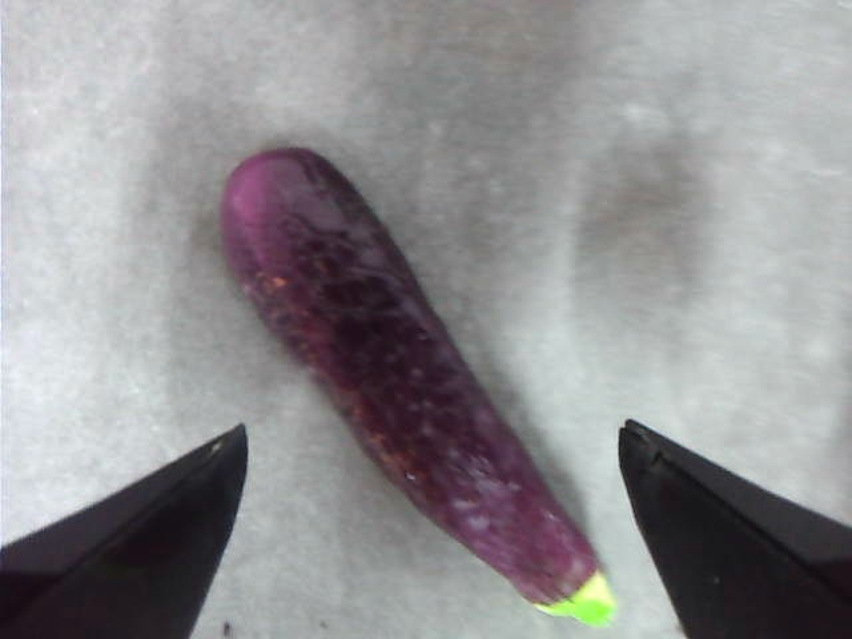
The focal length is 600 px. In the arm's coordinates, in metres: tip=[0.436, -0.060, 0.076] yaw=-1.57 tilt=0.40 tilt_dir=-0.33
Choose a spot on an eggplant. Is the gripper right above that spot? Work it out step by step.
Eggplant: at (329, 282)
Going straight down, the gripper lands at: (421, 423)
Offset right in the image ≈ -0.024 m
Offset up in the image ≈ 0.037 m
Image right, in the arm's axes = (cos(yaw), sin(yaw)) = (cos(-1.57), sin(-1.57)) = (0.001, -1.000)
Image up, in the arm's axes = (-sin(yaw), cos(yaw)) = (1.000, 0.001)
Move = offset right * image right + offset up * image up = -0.024 * (0.001, -1.000) + 0.037 * (1.000, 0.001) = (0.037, 0.024) m
Goal = tip + move = (0.436, -0.060) + (0.037, 0.024) = (0.473, -0.036) m
Distance to move = sqrt(0.037^2 + 0.024^2) = 0.044 m
Lined up (within 0.02 m)? 0.044 >= 0.02, so no
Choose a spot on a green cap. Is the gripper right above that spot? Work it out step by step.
Green cap: at (590, 605)
Going straight down, the gripper lands at: (421, 423)
Offset right in the image ≈ 0.053 m
Offset up in the image ≈ -0.059 m
Image right, in the arm's axes = (cos(yaw), sin(yaw)) = (cos(-1.57), sin(-1.57)) = (0.001, -1.000)
Image up, in the arm's axes = (-sin(yaw), cos(yaw)) = (1.000, 0.001)
Move = offset right * image right + offset up * image up = 0.053 * (0.001, -1.000) + (-0.059) * (1.000, 0.001) = (-0.059, -0.053) m
Goal = tip + move = (0.436, -0.060) + (-0.059, -0.053) = (0.377, -0.113) m
Distance to move = sqrt((-0.059)^2 + (-0.053)^2) = 0.079 m
Lined up (within 0.02 m)? 0.079 >= 0.02, so no
